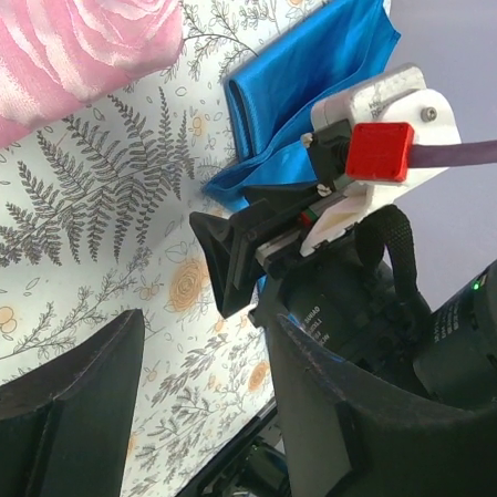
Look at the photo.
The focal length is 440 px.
How much farther forward along the approach axis is the blue cloth at 341,47 than the fingertips? A rough figure will do. Use a full sentence.
=> Looking down the gripper's axis, the fingertips are behind the blue cloth at 341,47 by 0.35 m.
lateral offset of the blue cloth at 341,47 from the gripper fingers? A rough figure will do. Use a full sentence.
=> The off-center distance of the blue cloth at 341,47 from the gripper centerline is 0.13 m right.
